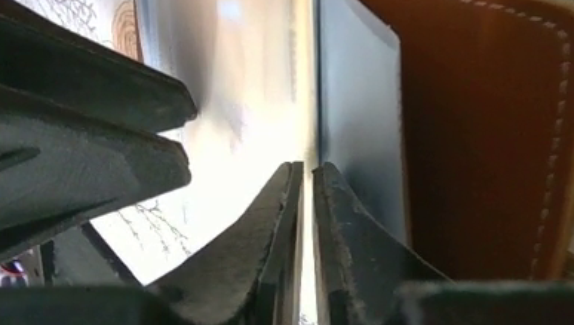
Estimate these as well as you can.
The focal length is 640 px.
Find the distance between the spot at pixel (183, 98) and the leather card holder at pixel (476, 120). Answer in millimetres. It's about 88 millimetres.
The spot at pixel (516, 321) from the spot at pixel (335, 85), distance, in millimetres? It's about 115 millimetres.
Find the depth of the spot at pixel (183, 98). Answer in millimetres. 177 millimetres.
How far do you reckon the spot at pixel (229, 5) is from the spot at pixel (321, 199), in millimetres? Close to 76 millimetres.
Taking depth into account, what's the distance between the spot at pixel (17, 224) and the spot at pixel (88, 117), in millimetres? About 34 millimetres.
